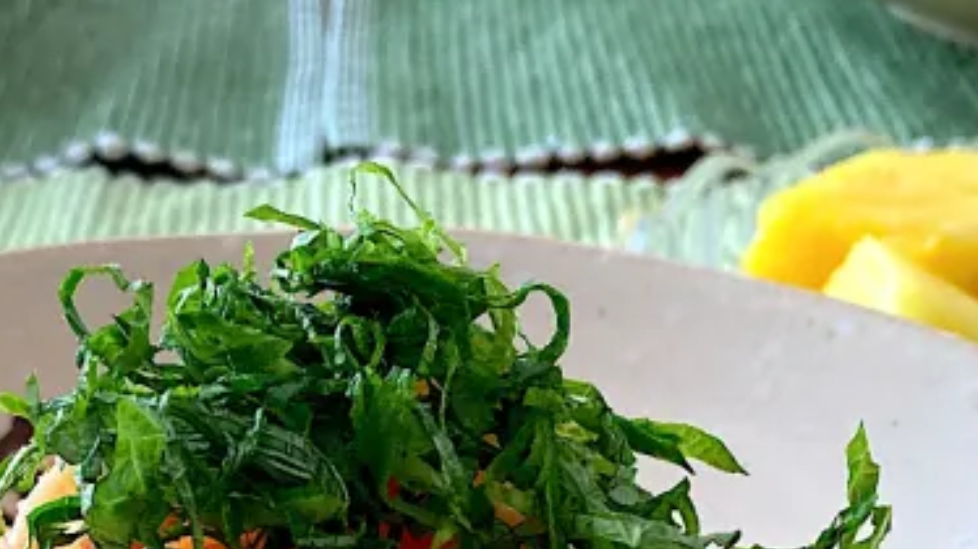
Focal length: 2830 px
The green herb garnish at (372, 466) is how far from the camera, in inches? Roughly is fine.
The range from the camera to the green herb garnish at (372, 466) is 11 in.
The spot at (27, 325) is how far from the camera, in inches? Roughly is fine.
The range from the camera to the spot at (27, 325) is 13 in.
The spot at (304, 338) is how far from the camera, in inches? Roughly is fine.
The range from the camera to the spot at (304, 338) is 11 in.
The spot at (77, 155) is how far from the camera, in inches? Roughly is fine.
The range from the camera to the spot at (77, 155) is 19 in.
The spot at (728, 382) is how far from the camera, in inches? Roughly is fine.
The range from the camera to the spot at (728, 382) is 13 in.
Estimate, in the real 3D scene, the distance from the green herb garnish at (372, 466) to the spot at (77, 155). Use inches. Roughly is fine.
The spot at (77, 155) lies at a distance from the green herb garnish at (372, 466) of about 9 in.
